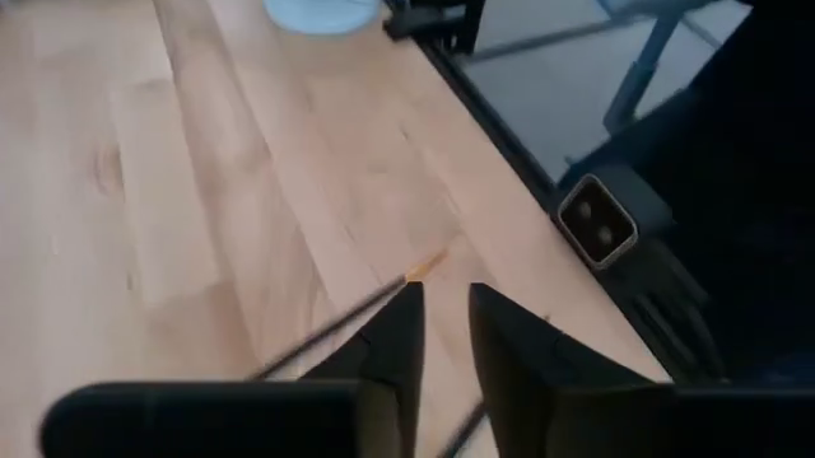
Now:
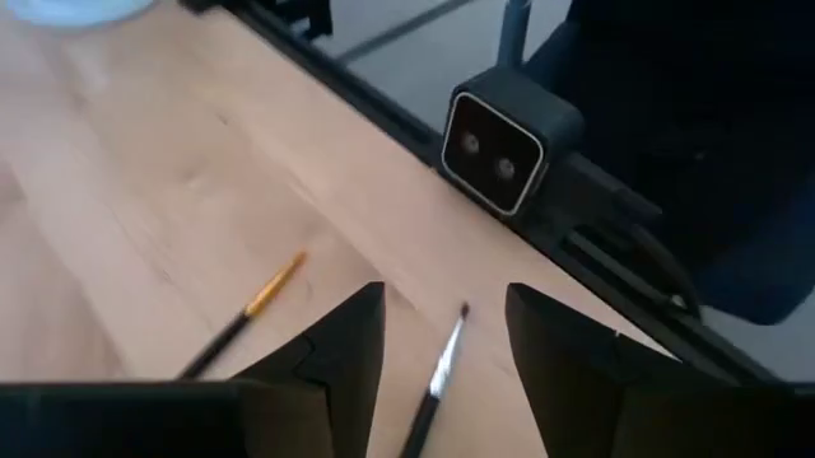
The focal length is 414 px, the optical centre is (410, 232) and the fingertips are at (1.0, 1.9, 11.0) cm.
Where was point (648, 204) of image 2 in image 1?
[704, 293]
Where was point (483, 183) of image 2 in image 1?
[585, 240]
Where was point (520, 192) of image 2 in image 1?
[609, 253]
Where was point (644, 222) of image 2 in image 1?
[698, 305]
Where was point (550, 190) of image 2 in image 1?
[633, 259]
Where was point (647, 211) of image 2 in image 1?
[702, 298]
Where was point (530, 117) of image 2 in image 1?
[633, 205]
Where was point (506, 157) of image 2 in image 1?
[608, 226]
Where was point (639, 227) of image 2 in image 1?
[693, 307]
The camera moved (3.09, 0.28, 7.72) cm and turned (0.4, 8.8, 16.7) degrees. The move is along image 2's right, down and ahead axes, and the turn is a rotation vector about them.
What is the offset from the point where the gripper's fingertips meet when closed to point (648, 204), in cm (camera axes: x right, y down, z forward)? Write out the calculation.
In image 1: (704, 293)
Lens distortion: small, but the parallax is too slight for a reliable depth
Depth by eye ≈ 14.9 cm
Right of the camera = (x - centre x) * depth / focal length = (648 - 410) * 14.9 / 414 = 8.6 cm
Down from the camera = (y - centre y) * depth / focal length = (204 - 232) * 14.9 / 414 = -1.0 cm
Offset = (right, down, depth) - fingertips = (8.6, -1.0, 14.9) - (1.0, 1.9, 11.0) = (7.6, -2.9, 3.9) cm
Between the fingers? no
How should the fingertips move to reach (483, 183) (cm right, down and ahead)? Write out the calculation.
In image 1: (585, 240)
Lens distortion: small
Without the rotation = (585, 240) rotated by (-0.4, -8.8, -16.7) degrees = (511, 203)
Shift in x = 511 - 483 = 28 px
Pixels from centre = 511 - 410 = 101 px
Depth = (focal length * move right - pixels from centre * move ahead) / shift = (414 * 3.09 - 101 * 7.72) / 28 = (1279.26 - 779.72) / 28 = 499.54 / 28 = 17.8 cm
Right of the camera = (x - centre x) * depth / focal length = (483 - 410) * 17.8 / 414 = 3.1 cm
Down from the camera = (y - centre y) * depth / focal length = (183 - 232) * 17.8 / 414 = -2.1 cm
Offset = (right, down, depth) - fingertips = (3.1, -2.1, 17.8) - (1.0, 1.9, 11.0) = (2.1, -4.0, 6.8) cm
Between the fingers? no
